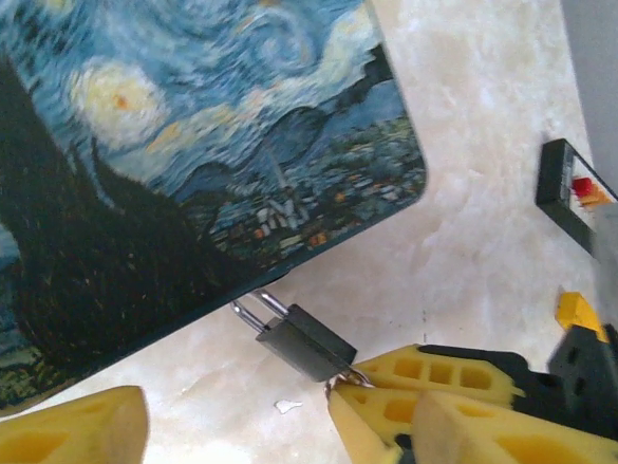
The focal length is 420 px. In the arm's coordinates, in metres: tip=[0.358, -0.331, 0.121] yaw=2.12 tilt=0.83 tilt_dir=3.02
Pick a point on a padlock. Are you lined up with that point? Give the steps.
Padlock: at (295, 335)
Spot straight below the gripper: (144, 368)
Gap right in the image ~ 0.030 m
Gap up in the image ~ 0.015 m
Image right, in the arm's axes = (cos(yaw), sin(yaw)) = (cos(2.12), sin(2.12)) = (-0.522, 0.853)
Image up, in the arm's axes = (-sin(yaw), cos(yaw)) = (-0.853, -0.522)
Move = gap right * image right + gap up * image up = 0.030 * (-0.522, 0.853) + 0.015 * (-0.853, -0.522) = (-0.028, 0.018) m
Target = tip + move = (0.358, -0.331) + (-0.028, 0.018) = (0.330, -0.313) m
Length of the move = sqrt((-0.028)**2 + 0.018**2) = 0.033 m
Lined up (within 0.02 m)? 0.033 >= 0.02, so no
